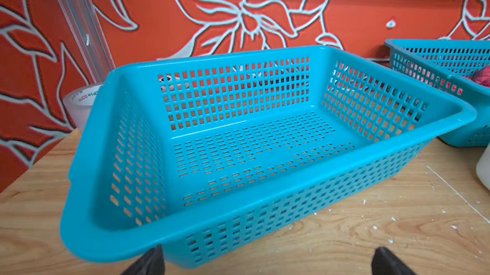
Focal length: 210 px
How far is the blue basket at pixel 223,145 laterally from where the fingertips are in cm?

left 6.9 centimetres

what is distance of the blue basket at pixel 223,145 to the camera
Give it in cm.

31.6 centimetres

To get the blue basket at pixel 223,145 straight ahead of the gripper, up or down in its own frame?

down

